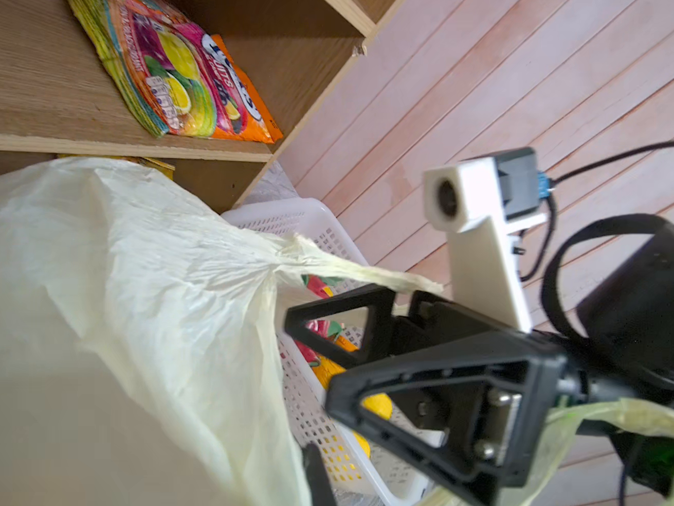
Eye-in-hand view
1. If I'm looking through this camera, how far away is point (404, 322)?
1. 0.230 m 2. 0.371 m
1. 0.230 m
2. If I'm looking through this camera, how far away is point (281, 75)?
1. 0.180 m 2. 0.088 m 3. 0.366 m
3. 0.366 m
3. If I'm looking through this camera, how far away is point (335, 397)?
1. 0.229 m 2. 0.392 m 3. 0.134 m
3. 0.134 m
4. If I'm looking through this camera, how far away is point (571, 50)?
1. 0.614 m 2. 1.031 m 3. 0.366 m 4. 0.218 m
1. 0.614 m
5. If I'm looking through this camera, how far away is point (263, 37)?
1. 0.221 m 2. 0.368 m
2. 0.368 m
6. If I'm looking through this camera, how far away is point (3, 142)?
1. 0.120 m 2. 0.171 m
2. 0.171 m
